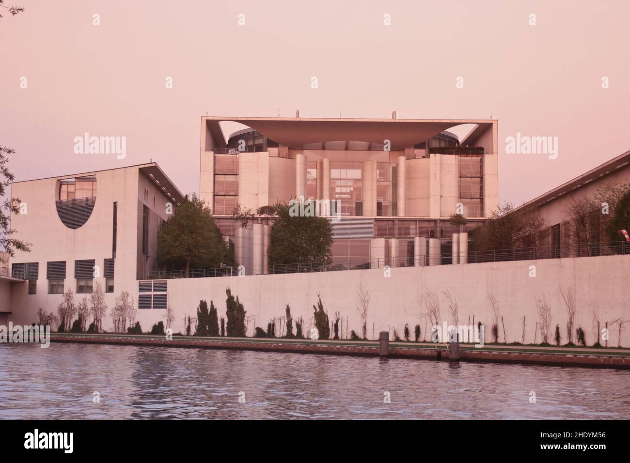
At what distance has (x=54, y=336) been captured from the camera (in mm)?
62250

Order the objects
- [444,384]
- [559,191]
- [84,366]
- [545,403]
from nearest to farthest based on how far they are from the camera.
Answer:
1. [545,403]
2. [444,384]
3. [84,366]
4. [559,191]

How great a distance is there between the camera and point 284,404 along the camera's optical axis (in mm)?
23344

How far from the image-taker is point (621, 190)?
178 ft

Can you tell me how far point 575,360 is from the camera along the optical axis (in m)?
35.5

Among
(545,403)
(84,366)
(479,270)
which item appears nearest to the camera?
(545,403)

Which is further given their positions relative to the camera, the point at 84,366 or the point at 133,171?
the point at 133,171

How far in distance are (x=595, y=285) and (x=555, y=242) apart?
2765 centimetres

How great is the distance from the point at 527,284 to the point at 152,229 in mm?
40028

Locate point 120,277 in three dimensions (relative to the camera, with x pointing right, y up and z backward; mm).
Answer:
(-16761, -3997, -66562)

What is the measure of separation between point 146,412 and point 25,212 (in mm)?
55391

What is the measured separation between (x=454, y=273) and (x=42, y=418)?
33.6 m

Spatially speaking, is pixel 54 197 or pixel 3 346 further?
pixel 54 197

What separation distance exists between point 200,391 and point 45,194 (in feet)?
164

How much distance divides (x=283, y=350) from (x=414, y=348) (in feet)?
29.6

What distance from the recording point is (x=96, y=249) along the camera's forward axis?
223 feet

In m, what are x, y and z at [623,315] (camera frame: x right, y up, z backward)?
(16.62, -4.50, -41.53)

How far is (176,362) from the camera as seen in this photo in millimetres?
39562

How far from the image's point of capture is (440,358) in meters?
40.1

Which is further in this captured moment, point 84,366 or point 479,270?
point 479,270

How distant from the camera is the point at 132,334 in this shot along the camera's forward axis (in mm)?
64625

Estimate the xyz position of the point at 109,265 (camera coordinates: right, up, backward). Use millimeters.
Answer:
(-17924, -2941, -67312)

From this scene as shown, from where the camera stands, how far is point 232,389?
26938 mm
